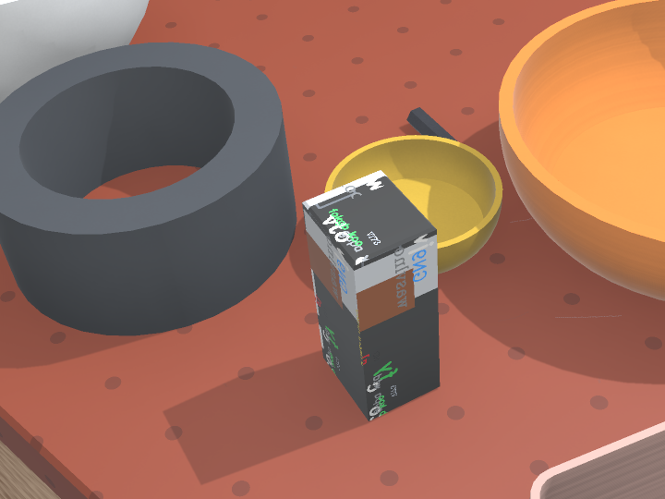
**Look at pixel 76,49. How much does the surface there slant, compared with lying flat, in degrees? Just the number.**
72

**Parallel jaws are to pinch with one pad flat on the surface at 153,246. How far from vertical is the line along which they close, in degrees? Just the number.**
90

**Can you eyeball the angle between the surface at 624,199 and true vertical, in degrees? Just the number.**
90

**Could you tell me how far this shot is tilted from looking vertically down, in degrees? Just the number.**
46

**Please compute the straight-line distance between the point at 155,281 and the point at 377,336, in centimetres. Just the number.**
8.4

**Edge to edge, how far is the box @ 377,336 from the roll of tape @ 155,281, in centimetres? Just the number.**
4.1

